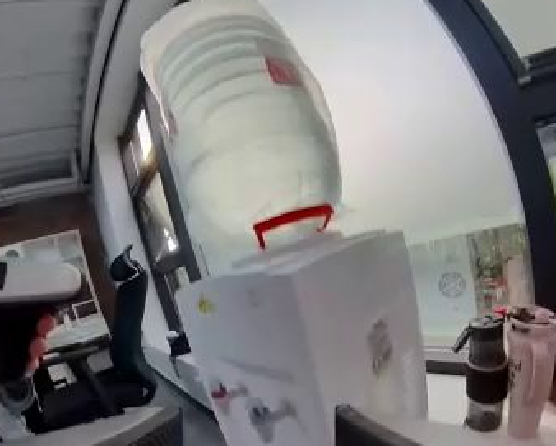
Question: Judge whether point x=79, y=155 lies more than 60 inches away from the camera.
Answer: Yes

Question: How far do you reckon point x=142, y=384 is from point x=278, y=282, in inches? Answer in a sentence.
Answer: The distance separating point x=142, y=384 and point x=278, y=282 is roughly 46.8 inches.

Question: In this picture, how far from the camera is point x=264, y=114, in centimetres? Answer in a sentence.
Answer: From the lens, point x=264, y=114 is about 31.6 centimetres away.

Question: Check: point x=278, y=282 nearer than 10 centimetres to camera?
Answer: No

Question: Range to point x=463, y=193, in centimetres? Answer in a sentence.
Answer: Looking through the camera, point x=463, y=193 is about 59.9 centimetres away.

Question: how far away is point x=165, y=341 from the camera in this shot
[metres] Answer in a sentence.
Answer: Relative to the camera, point x=165, y=341 sits at a depth of 1.942 metres.

